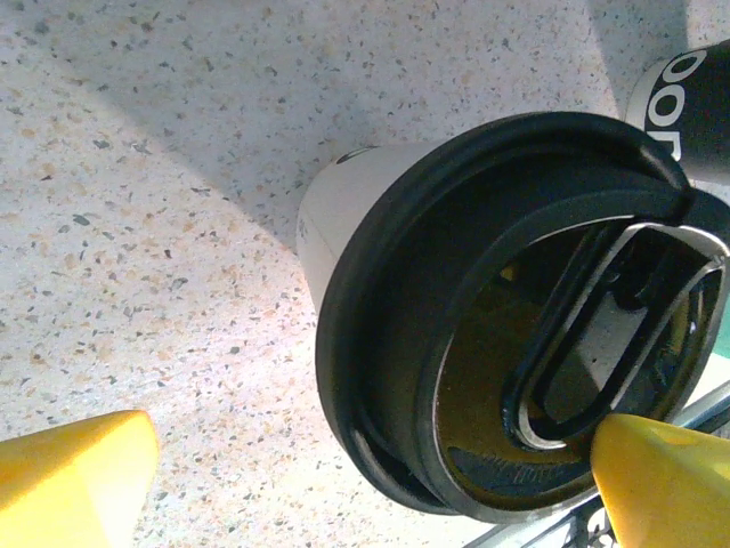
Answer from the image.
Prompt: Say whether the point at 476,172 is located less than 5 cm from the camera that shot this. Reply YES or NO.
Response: NO.

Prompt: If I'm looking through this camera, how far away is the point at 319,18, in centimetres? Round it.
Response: 16

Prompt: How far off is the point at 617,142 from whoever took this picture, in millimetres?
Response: 83

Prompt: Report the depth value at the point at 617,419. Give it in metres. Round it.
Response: 0.09

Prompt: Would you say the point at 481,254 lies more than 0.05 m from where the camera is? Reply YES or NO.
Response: YES.

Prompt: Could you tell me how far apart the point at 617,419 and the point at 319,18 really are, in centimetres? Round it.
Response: 16

